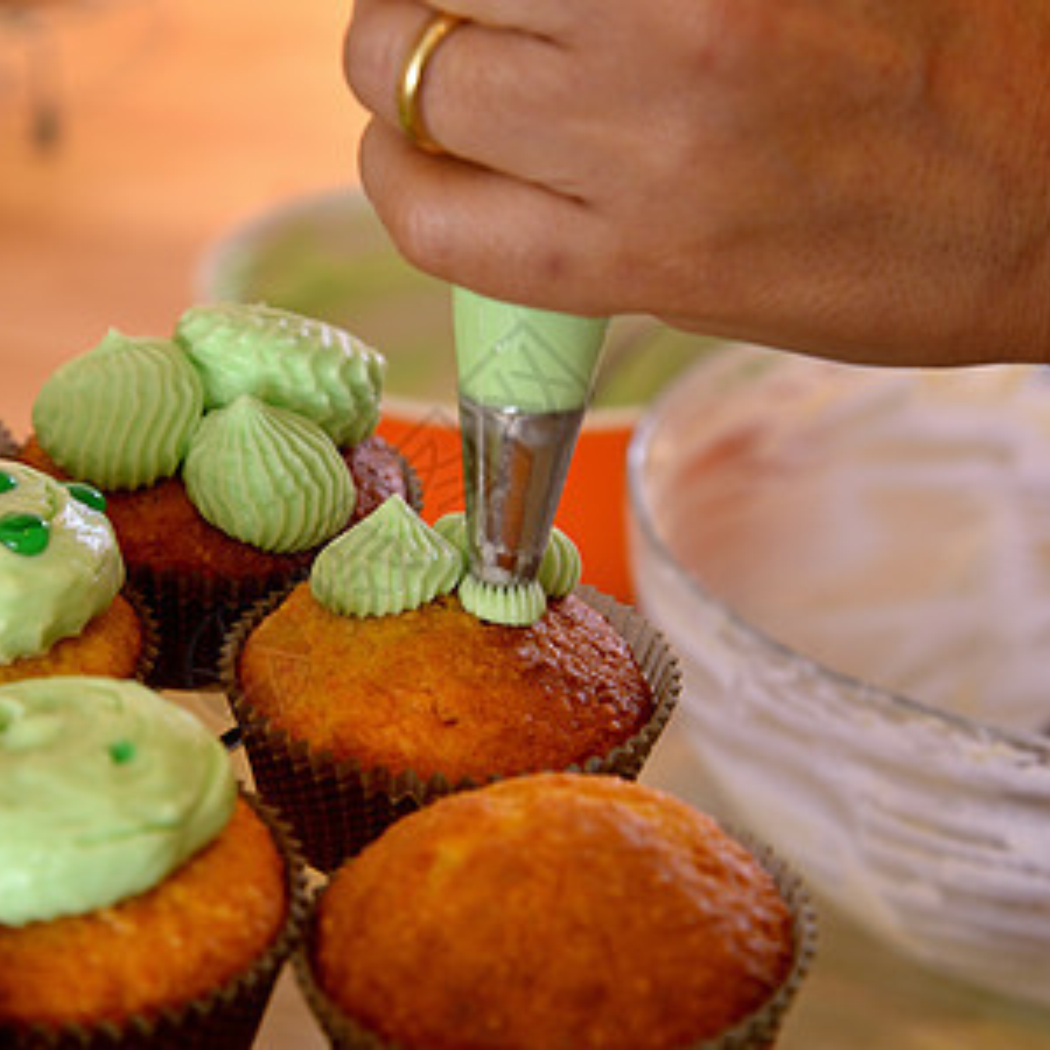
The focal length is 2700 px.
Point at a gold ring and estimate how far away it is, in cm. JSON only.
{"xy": [418, 78], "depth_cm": 38.3}
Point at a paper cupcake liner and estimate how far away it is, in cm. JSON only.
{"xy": [397, 792], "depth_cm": 42.2}
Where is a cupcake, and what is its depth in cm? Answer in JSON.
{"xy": [432, 680], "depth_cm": 42.5}
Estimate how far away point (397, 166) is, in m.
0.40
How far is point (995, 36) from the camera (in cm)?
40.0
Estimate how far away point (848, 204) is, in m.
0.40
